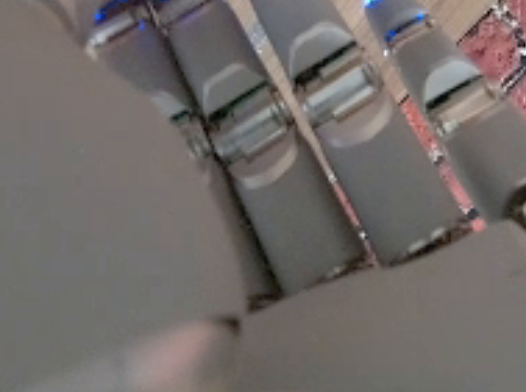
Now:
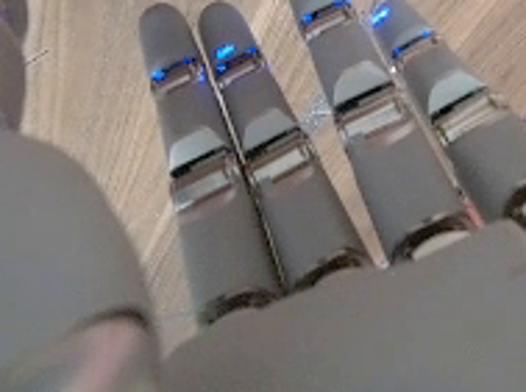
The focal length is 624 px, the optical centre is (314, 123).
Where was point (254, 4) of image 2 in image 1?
out of view
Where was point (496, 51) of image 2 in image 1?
out of view
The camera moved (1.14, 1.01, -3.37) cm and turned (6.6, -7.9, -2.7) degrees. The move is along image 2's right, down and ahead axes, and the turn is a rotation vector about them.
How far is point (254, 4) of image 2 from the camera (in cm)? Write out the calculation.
In image 1: out of view, so can't triangulate
Depth by eye: about 33.9 cm
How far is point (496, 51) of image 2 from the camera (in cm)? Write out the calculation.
In image 1: out of view, so can't triangulate
Depth by eye: about 48.2 cm
